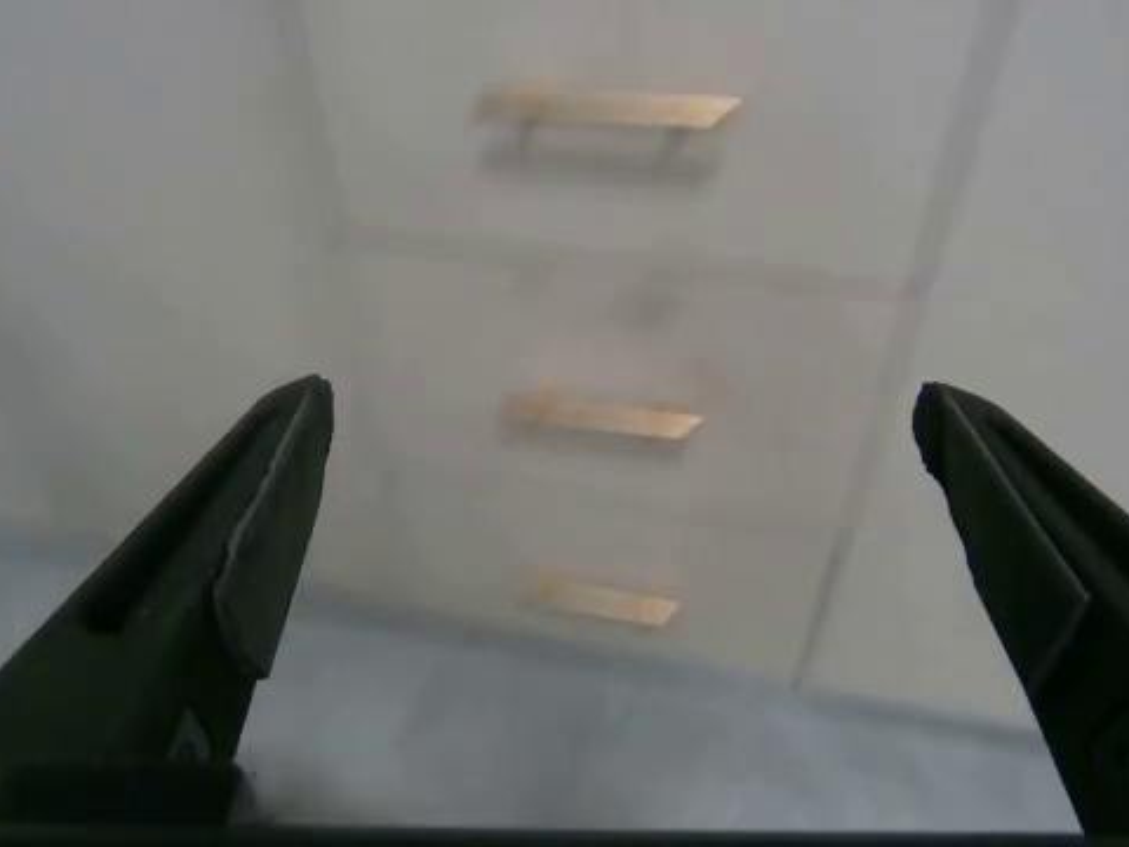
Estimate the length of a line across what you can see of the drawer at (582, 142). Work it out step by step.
Physical size ≈ 37.6 cm
Opposite edges: (332, 142), (937, 142)
Size in the image = 937 - 332 = 605 px
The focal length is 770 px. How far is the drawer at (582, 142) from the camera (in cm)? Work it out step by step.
Distance = focal length * physical size / size in the image = 770 * 37.6 / 605 = 47.9 cm
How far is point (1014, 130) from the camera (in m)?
0.421
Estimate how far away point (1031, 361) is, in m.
0.505
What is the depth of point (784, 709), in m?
0.784
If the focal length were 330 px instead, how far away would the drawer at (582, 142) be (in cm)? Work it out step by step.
Distance = focal length * physical size / size in the image = 330 * 37.6 / 605 = 20.5 cm
